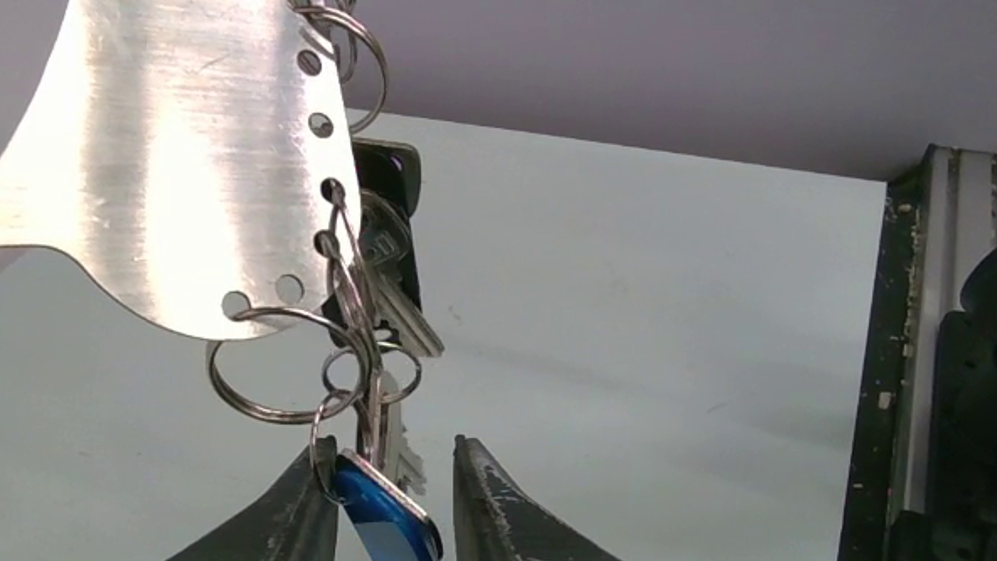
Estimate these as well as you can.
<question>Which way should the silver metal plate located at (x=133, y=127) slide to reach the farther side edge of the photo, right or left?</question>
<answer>right</answer>
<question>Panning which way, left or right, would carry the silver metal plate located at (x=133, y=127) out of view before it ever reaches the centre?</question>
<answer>right</answer>
